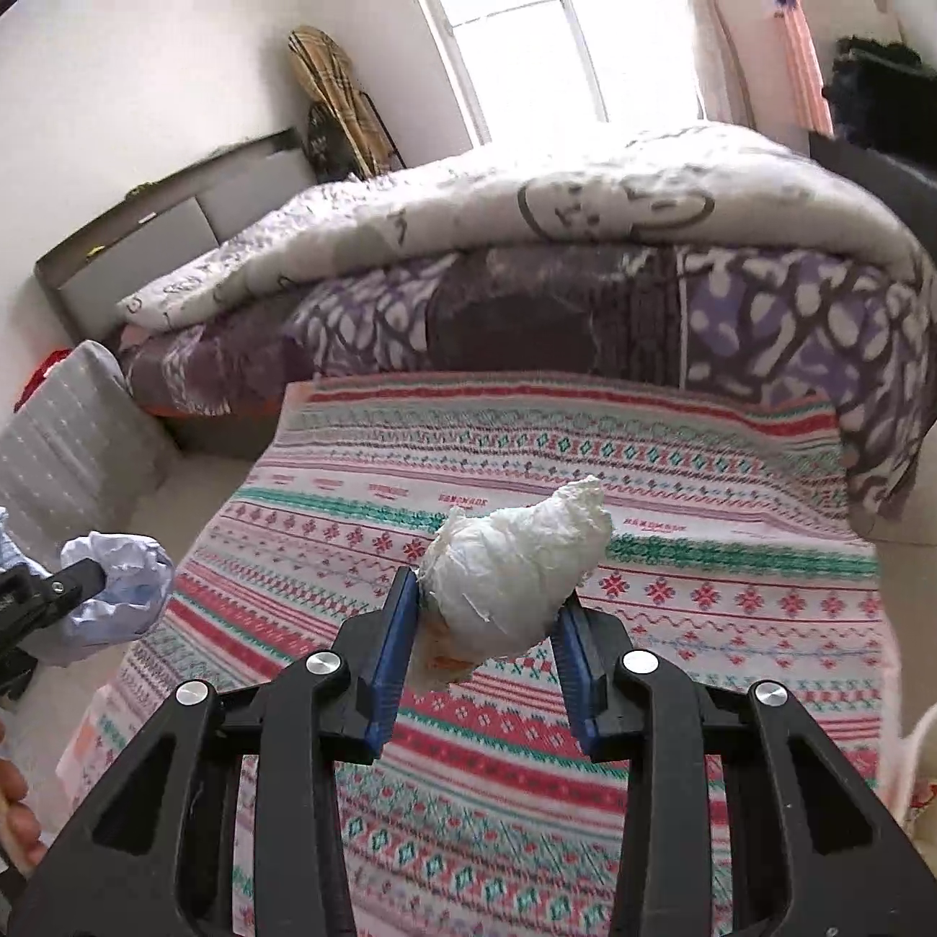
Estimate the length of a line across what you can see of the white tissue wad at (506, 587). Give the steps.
True size ≈ 3.6 cm
Opposite edges: (489, 514), (522, 653)
Size in pixels = sqrt((522 - 489)^2 + (653 - 514)^2) = 143 px
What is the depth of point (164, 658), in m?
0.315
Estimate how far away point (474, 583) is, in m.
0.101
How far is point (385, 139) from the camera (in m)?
2.067
